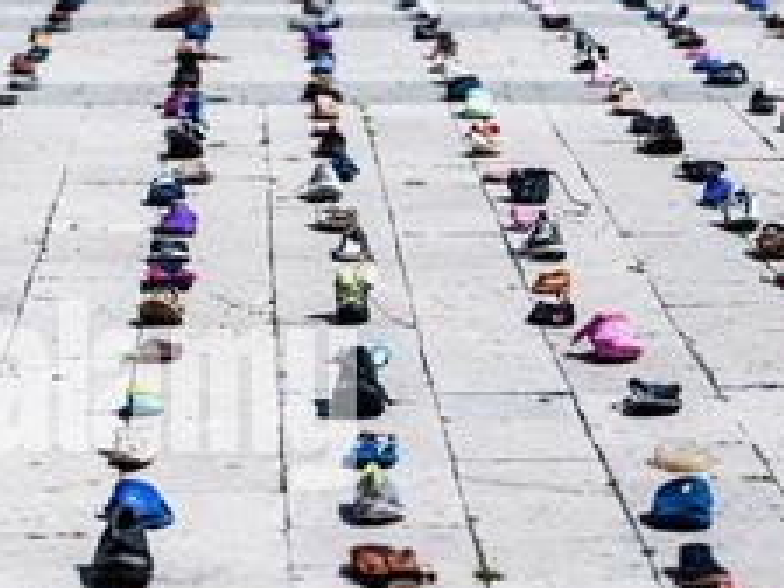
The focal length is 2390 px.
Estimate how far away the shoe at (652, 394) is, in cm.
1571.9
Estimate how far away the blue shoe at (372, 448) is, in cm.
1475.8
